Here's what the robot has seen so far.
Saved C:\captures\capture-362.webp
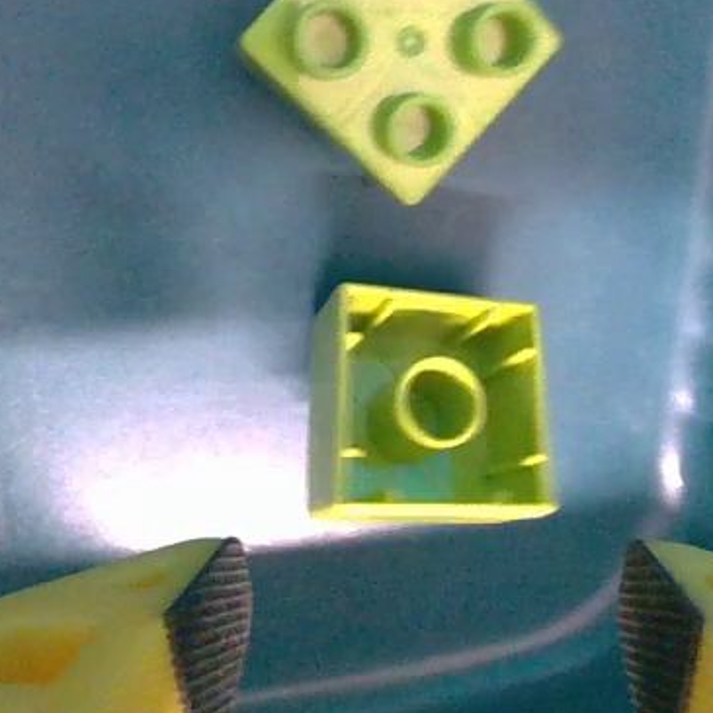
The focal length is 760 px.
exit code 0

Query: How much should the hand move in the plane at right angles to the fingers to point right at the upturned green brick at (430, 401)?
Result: You'd go 0.1 cm to the left and 0.4 cm up.
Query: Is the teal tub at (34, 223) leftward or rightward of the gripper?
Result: Pretty sure it's left.
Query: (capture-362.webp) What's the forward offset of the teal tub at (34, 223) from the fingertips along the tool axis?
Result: It's 3.4 cm.
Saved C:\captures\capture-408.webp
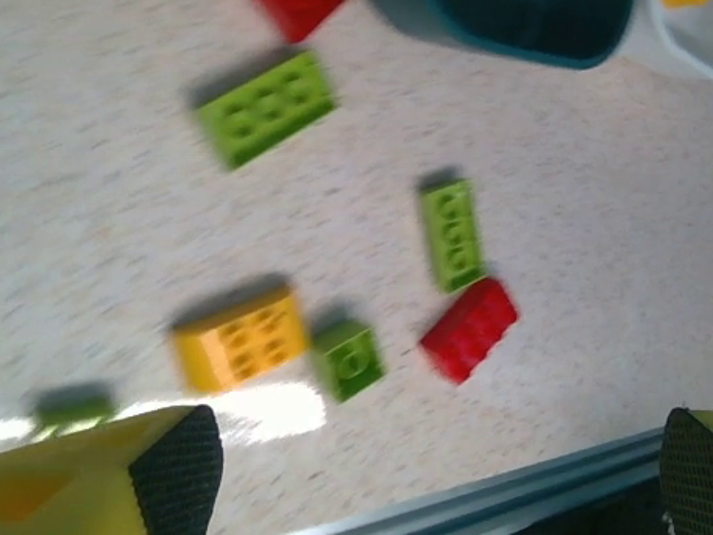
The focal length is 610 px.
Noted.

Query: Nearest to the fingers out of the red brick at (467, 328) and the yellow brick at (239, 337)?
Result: The yellow brick sits closer.
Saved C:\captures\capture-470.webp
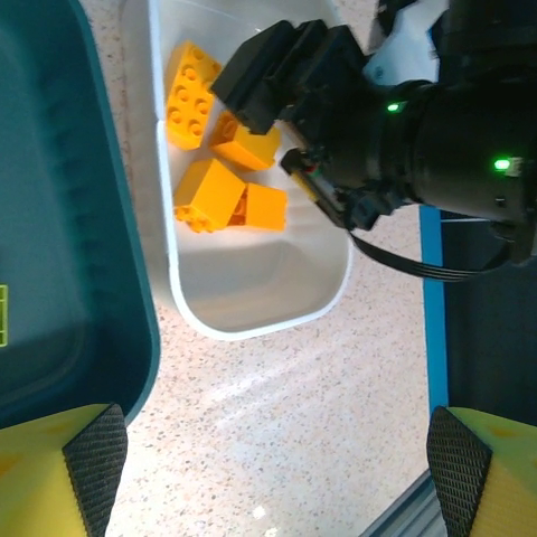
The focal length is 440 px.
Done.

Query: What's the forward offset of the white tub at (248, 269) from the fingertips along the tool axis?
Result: 25.1 cm along the approach axis.
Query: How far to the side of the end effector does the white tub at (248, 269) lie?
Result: Should be 2.4 cm to the left.
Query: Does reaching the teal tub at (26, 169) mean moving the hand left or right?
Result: Confirmed: left.
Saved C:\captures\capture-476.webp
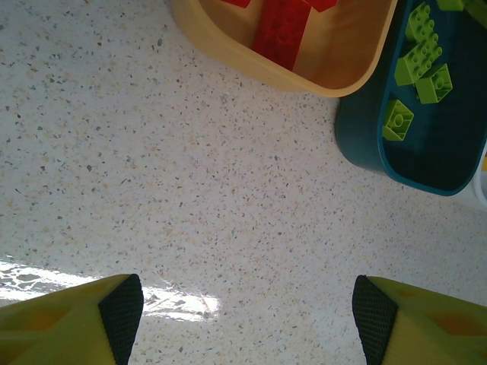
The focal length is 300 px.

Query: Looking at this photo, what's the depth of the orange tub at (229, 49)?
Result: Close to 18.2 cm.
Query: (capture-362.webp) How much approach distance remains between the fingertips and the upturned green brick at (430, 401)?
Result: About 3.3 cm.
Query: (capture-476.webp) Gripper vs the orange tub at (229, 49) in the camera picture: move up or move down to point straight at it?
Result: Up.
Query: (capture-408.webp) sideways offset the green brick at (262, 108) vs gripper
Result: I'd say 8.3 cm to the left.
